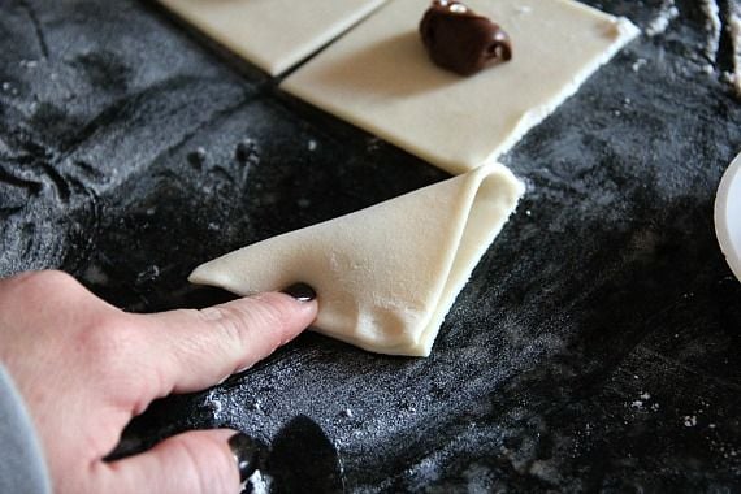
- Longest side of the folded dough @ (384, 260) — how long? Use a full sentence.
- The maximum extent of the folded dough @ (384, 260) is roughly 118 mm.
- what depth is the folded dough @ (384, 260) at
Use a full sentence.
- From where the picture was taken, the folded dough @ (384, 260) is about 466 mm away.
